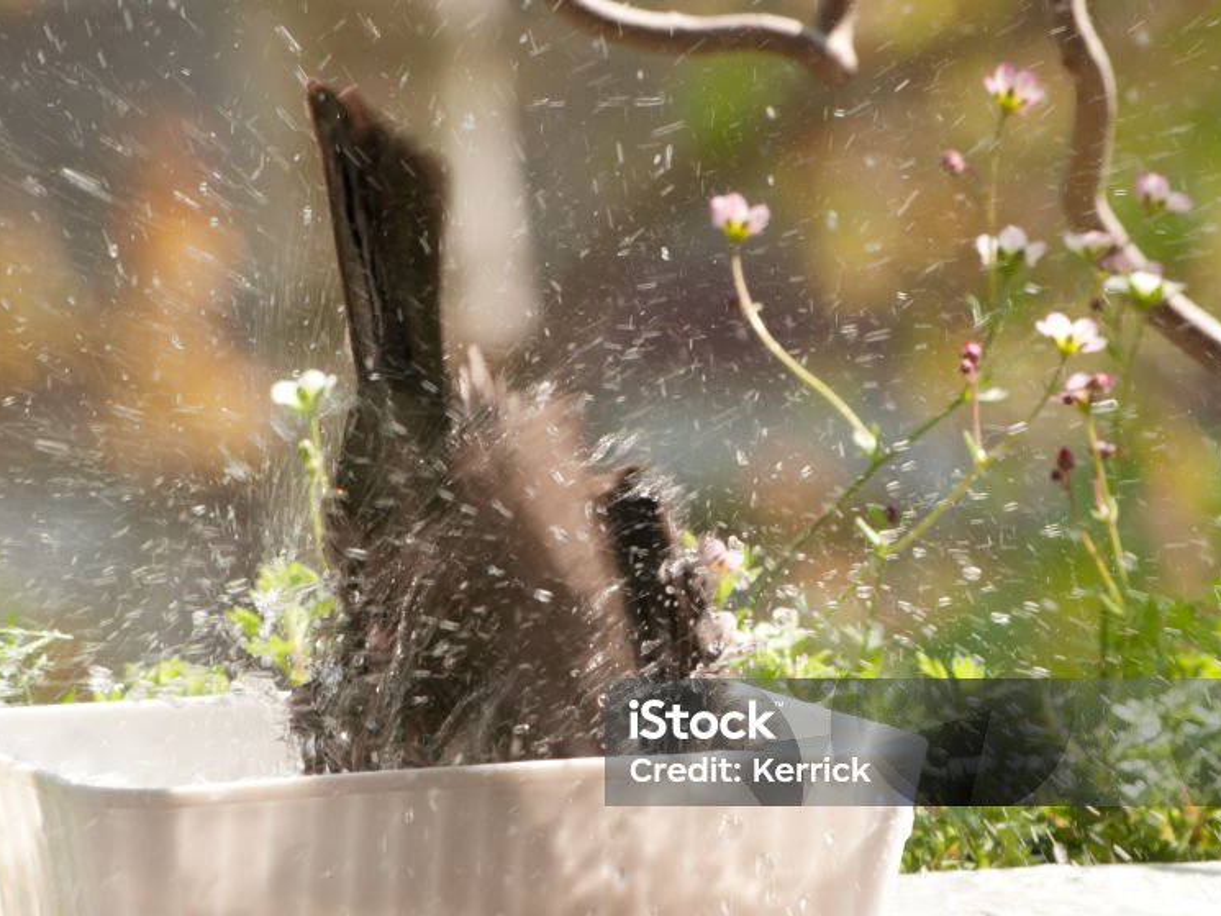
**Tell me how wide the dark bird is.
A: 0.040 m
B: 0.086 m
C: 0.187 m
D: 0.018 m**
B

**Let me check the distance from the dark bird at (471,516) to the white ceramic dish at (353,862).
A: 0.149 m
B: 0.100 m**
B

